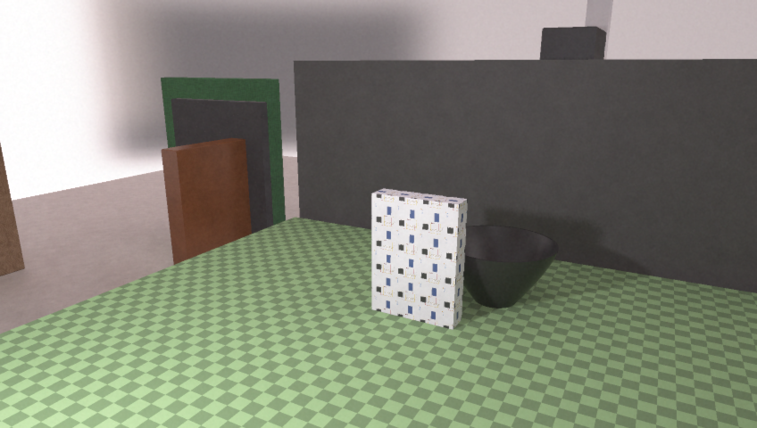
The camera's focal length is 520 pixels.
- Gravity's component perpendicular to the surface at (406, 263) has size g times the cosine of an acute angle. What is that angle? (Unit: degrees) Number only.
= 90
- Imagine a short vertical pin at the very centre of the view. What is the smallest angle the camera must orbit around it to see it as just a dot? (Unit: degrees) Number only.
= 74
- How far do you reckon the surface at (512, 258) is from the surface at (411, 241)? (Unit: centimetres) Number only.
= 31.1
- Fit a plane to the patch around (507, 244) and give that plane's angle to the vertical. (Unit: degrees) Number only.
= 27
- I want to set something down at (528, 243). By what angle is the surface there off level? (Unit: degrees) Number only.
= 65
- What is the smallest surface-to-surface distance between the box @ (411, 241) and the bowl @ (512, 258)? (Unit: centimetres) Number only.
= 0.9
